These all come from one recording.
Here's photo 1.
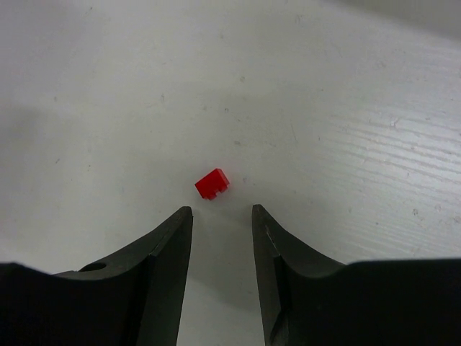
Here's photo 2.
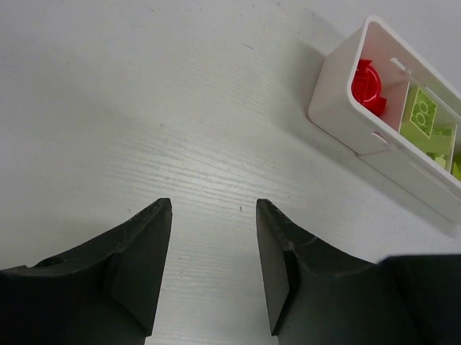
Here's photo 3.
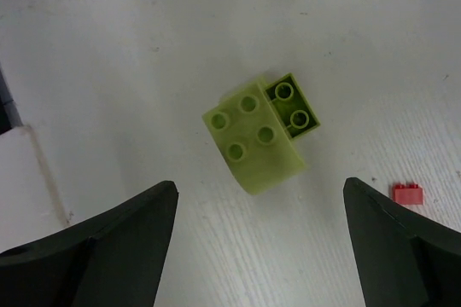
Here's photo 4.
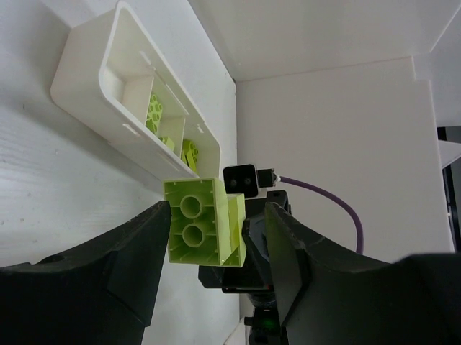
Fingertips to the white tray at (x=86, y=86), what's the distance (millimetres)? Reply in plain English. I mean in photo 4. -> That's about 145 millimeters.
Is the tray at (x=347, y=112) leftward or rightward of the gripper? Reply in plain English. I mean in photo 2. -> From what I can see, right.
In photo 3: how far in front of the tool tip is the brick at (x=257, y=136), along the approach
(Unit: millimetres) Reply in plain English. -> 18 millimeters ahead.
